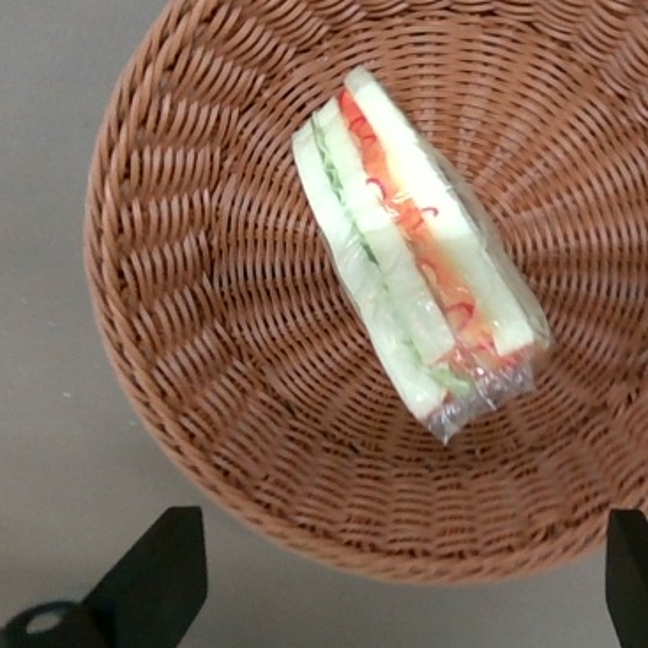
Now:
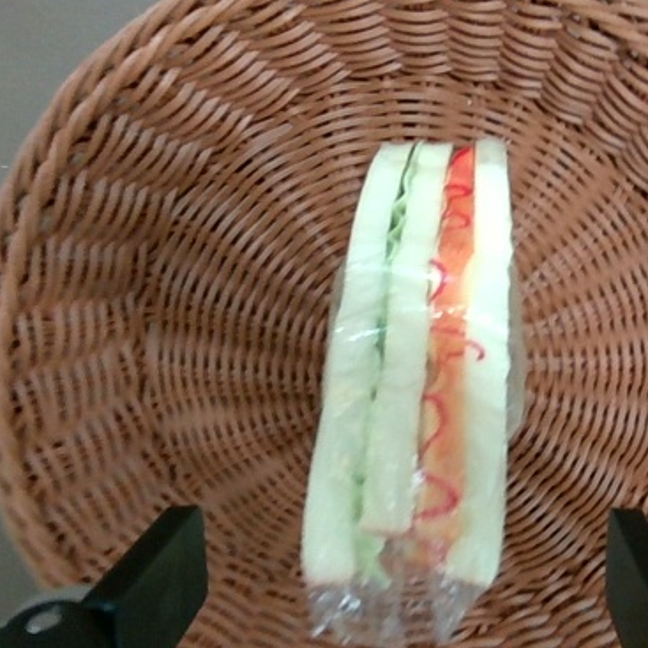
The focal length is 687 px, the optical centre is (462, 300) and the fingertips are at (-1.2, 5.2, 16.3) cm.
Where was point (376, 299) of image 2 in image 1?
[349, 231]
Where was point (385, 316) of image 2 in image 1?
[362, 237]
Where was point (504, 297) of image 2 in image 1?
[427, 163]
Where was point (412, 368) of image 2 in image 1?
[399, 255]
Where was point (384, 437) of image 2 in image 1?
[407, 306]
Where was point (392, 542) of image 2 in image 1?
[452, 359]
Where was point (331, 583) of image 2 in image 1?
[433, 409]
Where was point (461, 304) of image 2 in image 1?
[399, 190]
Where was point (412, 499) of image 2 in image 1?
[446, 327]
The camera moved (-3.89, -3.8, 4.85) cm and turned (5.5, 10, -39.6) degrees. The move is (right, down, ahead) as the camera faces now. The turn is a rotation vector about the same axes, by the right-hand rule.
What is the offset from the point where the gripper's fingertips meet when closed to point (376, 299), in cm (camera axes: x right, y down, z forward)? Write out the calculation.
In image 1: (349, 231)
Lens distortion: small
Without the rotation = (349, 231) rotated by (-5.5, -10, 39.6) degrees = (283, 193)
Parallax in y = 193 - 299 = -106 px
Pixels from centre = 193 - 300 = -107 px
Depth = (focal length * move down - pixels from centre * move ahead) / parallax = (687 * (-3.8) - (-107) * 4.85) / (-106) = (-2610.6 - (-518.95)) / (-106) = -2091.65 / (-106) = 19.7 cm
Right of the camera = (x - centre x) * depth / focal length = (376 - 462) * 19.7 / 687 = -2.5 cm
Down from the camera = (y - centre y) * depth / focal length = (299 - 300) * 19.7 / 687 = 0.0 cm
From the fingertips = (right, down, depth) - fingertips = (-2.5, 0.0, 19.7) - (-1.2, 5.2, 16.3) = (-1.3, -5.2, 3.4) cm
Would the fingertips close on that exact spot? no
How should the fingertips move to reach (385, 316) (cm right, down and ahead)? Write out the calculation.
In image 1: (362, 237)
Lens distortion: small
Without the rotation = (362, 237) rotated by (-5.5, -10, 39.6) degrees = (290, 206)
Parallax in y = 206 - 316 = -110 px
Pixels from centre = 206 - 300 = -94 px
Depth = (focal length * move down - pixels from centre * move ahead) / parallax = (687 * (-3.8) - (-94) * 4.85) / (-110) = (-2610.6 - (-455.9)) / (-110) = -2154.7 / (-110) = 19.6 cm
Right of the camera = (x - centre x) * depth / focal length = (385 - 462) * 19.6 / 687 = -2.2 cm
Down from the camera = (y - centre y) * depth / focal length = (316 - 300) * 19.6 / 687 = 0.5 cm
From the fingertips = (right, down, depth) - fingertips = (-2.2, 0.5, 19.6) - (-1.2, 5.2, 16.3) = (-1.0, -4.7, 3.3) cm
Would the fingertips close on that exact spot? no
